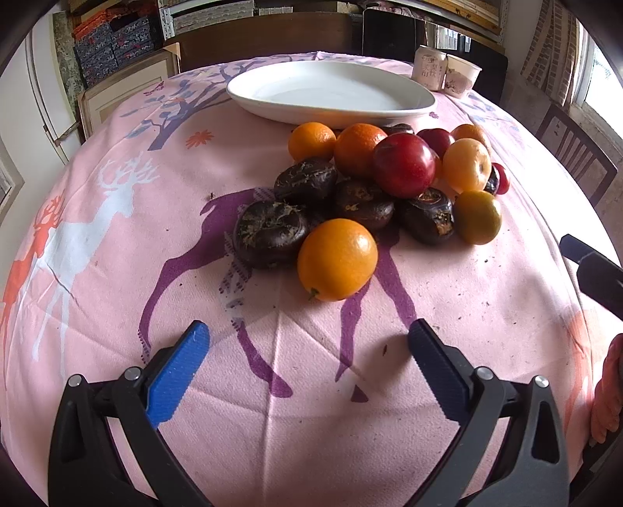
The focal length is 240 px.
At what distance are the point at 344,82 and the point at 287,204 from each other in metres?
0.30

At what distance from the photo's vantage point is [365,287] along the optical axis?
12.6 centimetres

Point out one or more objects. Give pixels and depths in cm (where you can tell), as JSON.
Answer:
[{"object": "wooden chair", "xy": [576, 155]}, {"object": "empty white oval plate", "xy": [331, 93], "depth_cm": 26.8}, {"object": "water chestnut", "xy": [270, 233]}, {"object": "red plum", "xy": [404, 165], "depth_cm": 11.4}]

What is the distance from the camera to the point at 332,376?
0.328 ft

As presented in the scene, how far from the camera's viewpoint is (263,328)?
11.4 centimetres

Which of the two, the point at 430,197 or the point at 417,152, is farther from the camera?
the point at 430,197

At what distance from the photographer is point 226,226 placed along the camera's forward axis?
0.15 metres

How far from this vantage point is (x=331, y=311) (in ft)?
0.39

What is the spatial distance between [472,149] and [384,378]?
15.6cm

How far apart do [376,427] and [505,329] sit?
0.318 feet

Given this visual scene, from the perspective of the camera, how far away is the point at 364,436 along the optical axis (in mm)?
83

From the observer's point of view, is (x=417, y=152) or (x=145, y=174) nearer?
(x=417, y=152)

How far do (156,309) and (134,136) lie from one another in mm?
275

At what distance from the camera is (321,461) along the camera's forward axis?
0.252 ft

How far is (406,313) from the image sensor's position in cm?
11.7

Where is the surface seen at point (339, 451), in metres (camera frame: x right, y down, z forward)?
(0.014, 0.086, 0.079)

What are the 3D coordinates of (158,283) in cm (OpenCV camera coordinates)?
(-9.2, 1.6, 12.6)

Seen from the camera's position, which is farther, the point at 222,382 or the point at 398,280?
the point at 398,280
